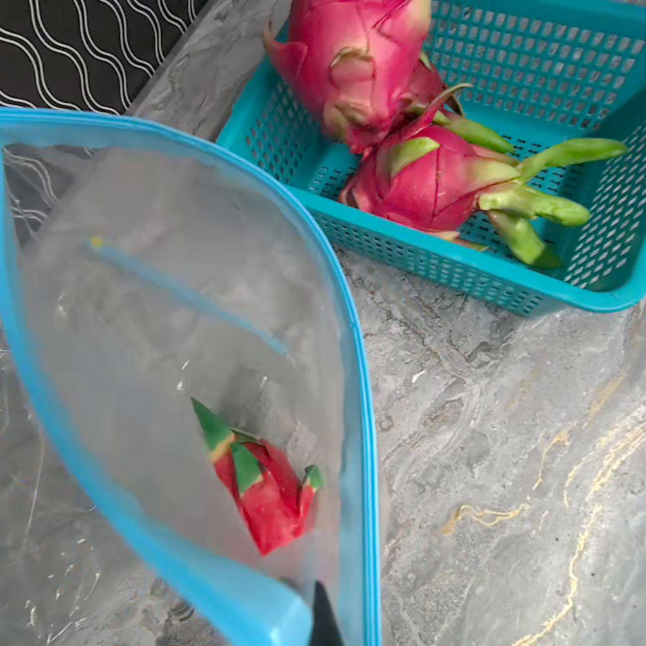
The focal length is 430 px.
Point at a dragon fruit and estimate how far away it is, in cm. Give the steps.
Position in the image: (427, 180)
Edges: (386, 139), (588, 211)
Size in pixels = √((588 − 386)² + (211 − 139)²) = 214 px
True size ≈ 17.9 cm
Distance from the camera = focal length × true size / size in pixels = 430 × 17.9 / 214 = 36.0 cm
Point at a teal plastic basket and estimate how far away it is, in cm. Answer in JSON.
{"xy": [573, 68], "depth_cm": 39.2}
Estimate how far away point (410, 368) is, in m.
0.400
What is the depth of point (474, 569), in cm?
34.2
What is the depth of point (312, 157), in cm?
48.1
